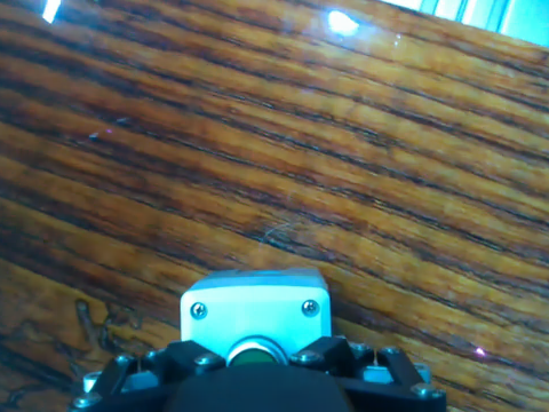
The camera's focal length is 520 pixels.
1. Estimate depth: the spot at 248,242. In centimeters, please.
32.0 cm
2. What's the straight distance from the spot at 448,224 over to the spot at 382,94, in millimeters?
87 mm
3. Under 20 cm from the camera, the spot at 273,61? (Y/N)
N
